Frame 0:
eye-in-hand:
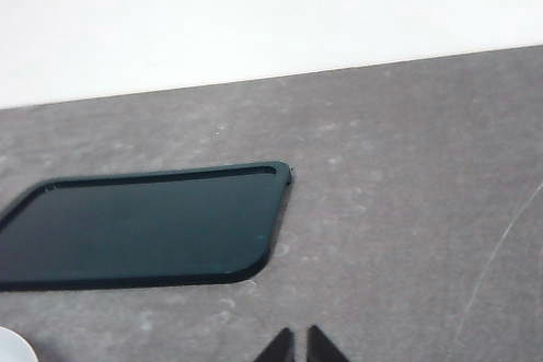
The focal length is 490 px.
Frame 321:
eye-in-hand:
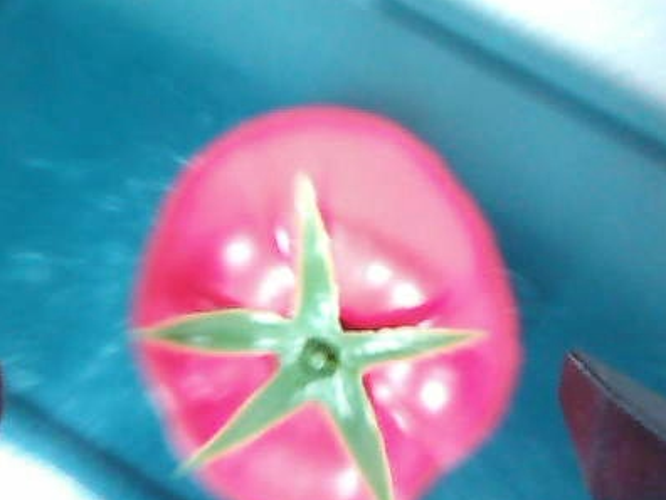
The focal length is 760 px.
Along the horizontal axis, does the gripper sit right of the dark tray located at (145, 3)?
yes

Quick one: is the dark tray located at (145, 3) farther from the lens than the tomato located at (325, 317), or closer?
farther

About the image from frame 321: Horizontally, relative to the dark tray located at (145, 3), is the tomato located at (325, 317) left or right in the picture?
right

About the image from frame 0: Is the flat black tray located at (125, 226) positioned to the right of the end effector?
no

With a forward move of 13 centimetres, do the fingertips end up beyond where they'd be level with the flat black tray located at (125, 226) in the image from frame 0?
no

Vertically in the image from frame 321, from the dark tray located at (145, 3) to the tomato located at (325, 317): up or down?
down

